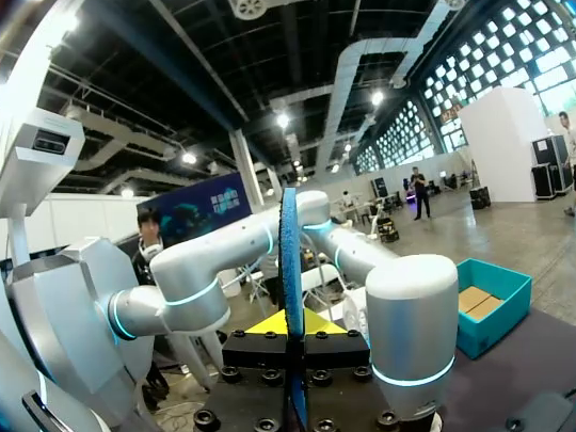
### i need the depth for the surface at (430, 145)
6293mm from the camera.

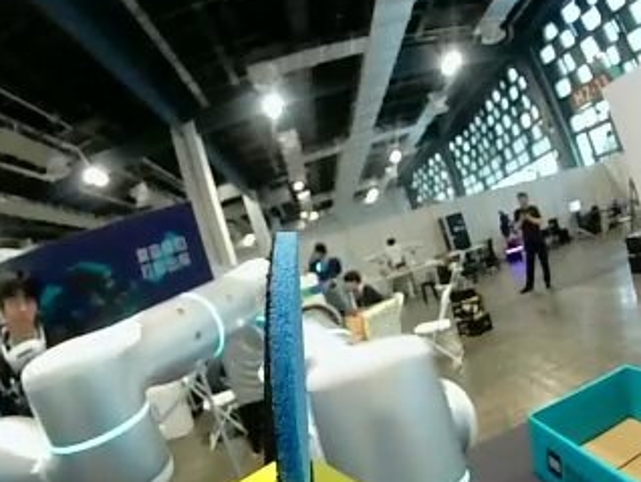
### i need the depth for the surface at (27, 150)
4875mm from the camera.

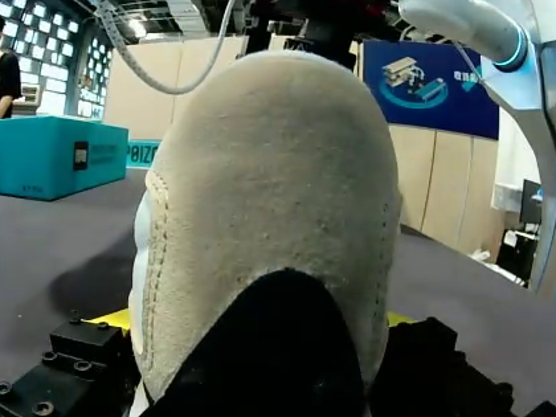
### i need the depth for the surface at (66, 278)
160mm from the camera.

